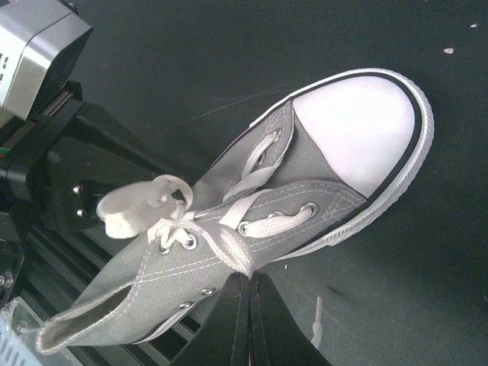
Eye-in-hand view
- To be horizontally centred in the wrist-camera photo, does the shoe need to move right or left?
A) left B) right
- A) left
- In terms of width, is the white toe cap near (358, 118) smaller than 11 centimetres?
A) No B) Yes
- B) Yes
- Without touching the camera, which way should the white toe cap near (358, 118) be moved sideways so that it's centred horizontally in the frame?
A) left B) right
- A) left
